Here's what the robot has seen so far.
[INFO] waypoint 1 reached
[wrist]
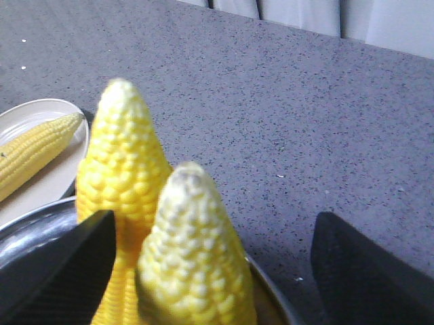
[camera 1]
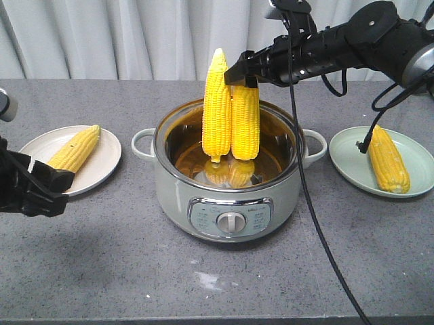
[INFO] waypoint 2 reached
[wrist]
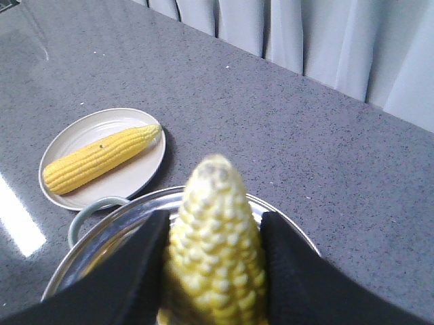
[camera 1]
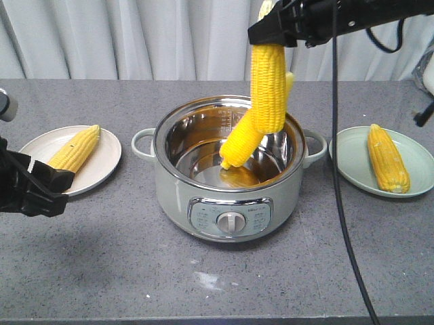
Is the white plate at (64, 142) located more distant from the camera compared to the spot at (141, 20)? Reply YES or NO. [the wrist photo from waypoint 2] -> NO
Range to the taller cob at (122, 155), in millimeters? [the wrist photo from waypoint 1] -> 111 mm
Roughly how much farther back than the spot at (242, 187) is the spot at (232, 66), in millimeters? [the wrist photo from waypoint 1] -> 104 mm
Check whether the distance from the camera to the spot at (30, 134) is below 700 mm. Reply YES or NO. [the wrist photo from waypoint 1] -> YES
